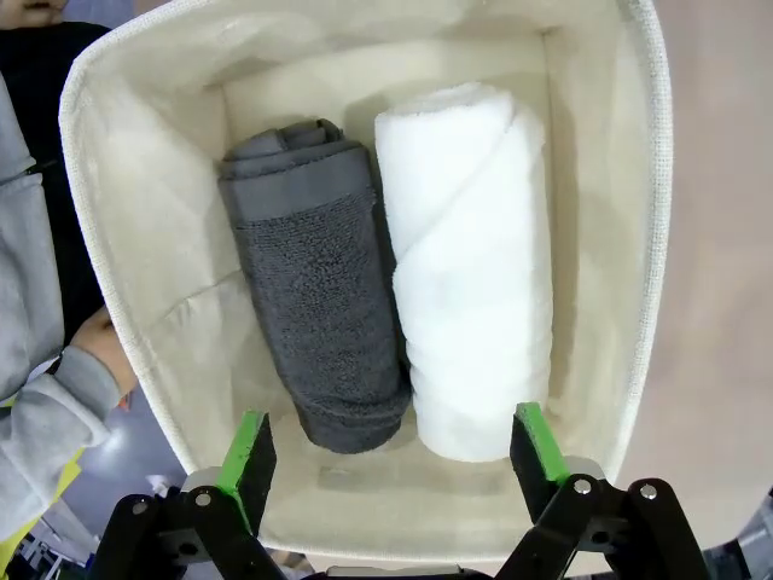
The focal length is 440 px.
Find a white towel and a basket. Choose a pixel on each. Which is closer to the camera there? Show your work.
White towel: pixel (471, 265), depth ~ 20.4 cm
Basket: pixel (120, 169), depth ~ 17.0 cm
Comparison: 17.0 < 20.4
Closer to the camera: basket
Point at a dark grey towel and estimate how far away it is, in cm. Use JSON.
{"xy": [321, 291], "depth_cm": 22.2}
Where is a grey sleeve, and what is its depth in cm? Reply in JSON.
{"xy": [47, 418], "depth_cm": 30.7}
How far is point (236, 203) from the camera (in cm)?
21.1
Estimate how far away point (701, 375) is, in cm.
29.3
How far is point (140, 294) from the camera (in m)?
0.187
